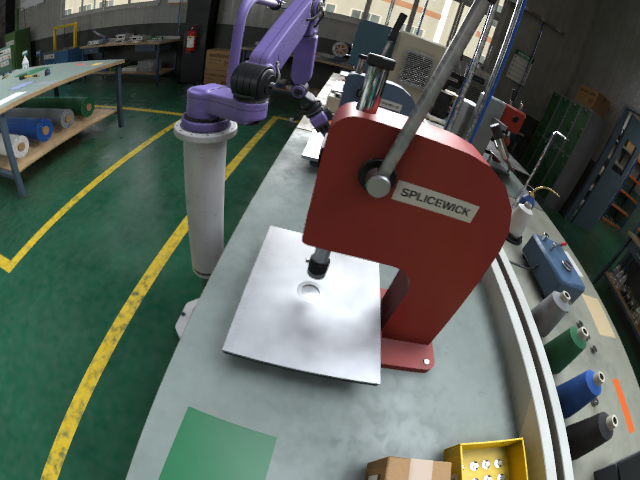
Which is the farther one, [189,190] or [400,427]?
[189,190]

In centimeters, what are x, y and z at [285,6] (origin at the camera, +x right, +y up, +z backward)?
(-55.7, 376.9, -367.9)

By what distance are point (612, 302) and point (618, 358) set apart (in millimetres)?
3084

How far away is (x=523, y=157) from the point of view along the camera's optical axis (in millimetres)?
4511

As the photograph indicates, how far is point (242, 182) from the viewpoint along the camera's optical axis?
2280 millimetres

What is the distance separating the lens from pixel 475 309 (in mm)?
644

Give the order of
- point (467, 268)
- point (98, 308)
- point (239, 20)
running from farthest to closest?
point (98, 308), point (239, 20), point (467, 268)

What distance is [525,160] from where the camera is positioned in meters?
4.440

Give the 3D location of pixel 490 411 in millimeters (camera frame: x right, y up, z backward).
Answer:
(334, -336, -439)

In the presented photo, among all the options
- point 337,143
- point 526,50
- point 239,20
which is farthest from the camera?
point 526,50

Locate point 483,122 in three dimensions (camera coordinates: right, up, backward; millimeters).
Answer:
(948, 682, -1430)

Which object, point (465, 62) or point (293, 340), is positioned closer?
point (293, 340)

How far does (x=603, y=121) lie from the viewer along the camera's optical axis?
2.727 metres

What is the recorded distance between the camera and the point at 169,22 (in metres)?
3.879

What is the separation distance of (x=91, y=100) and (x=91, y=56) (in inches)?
161.55

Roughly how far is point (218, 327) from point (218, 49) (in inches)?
196.20

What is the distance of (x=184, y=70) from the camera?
13.783 feet

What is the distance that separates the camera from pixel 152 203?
1.858 meters

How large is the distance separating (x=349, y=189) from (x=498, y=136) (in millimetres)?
1291

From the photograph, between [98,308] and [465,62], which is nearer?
[98,308]

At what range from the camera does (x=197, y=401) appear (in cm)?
37.2

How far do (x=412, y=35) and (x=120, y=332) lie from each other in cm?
208.0

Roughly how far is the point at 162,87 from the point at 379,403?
5375 millimetres
